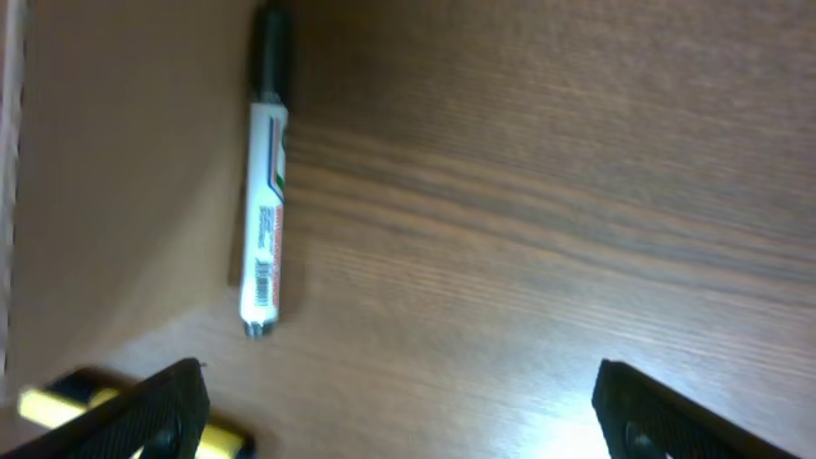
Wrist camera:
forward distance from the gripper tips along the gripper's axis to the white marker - 95 millimetres
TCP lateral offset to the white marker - 60 millimetres to the left
